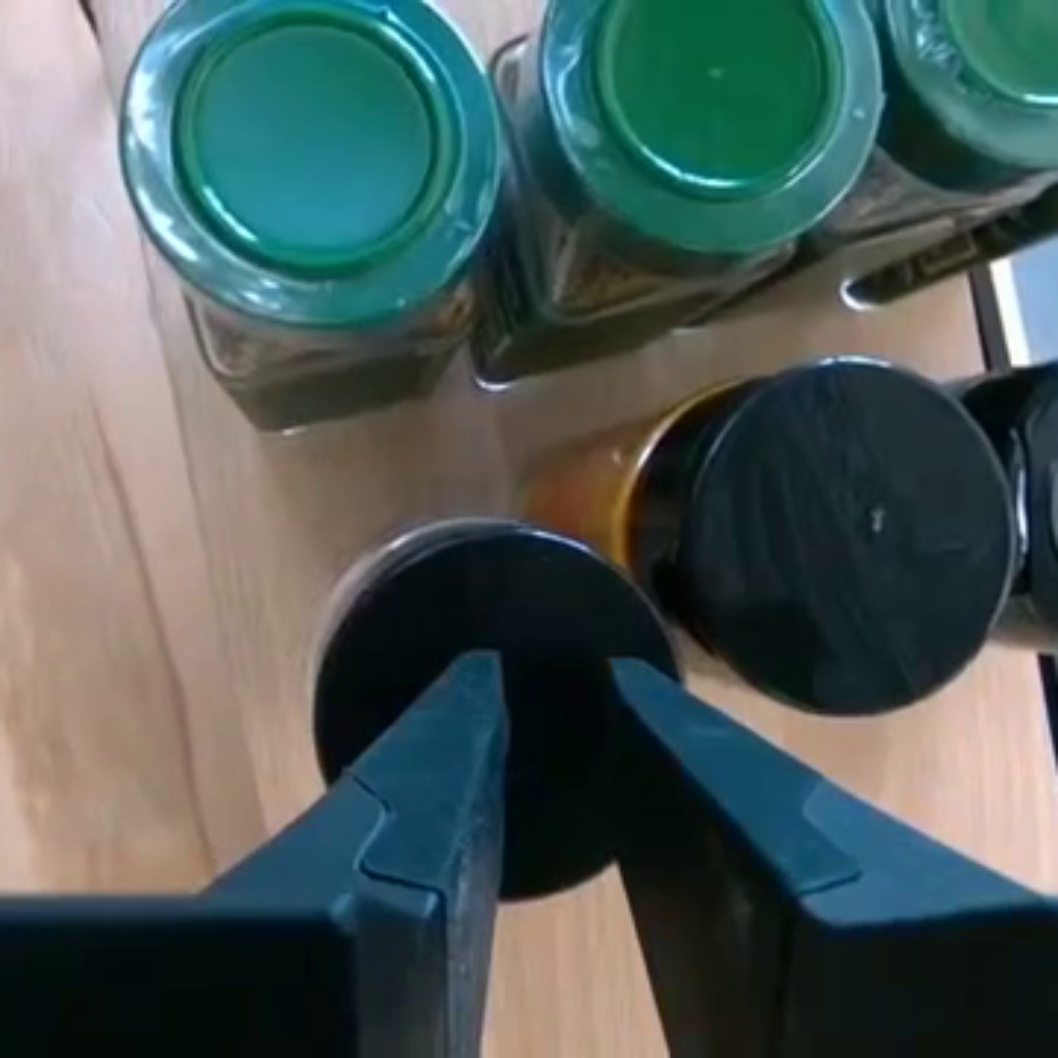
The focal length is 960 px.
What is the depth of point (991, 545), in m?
0.112
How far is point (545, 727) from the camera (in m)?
0.107
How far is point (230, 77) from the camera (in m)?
0.105
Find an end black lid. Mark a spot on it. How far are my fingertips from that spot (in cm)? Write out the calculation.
Where the fingertips would meet: at (557, 698), depth: about 10.9 cm
End black lid: at (847, 527), depth: about 11.0 cm
Ahead = object depth - fingertip depth = 11.0 - 10.9 = 0.1 cm
Right of the fingertips: about 3.4 cm
Down from the fingertips: about -1.9 cm
Straight-line distance = sqrt(ahead^2 + right^2 + down^2) = sqrt(0.1^2 + 3.4^2 + (-1.9)^2) = 3.9 cm
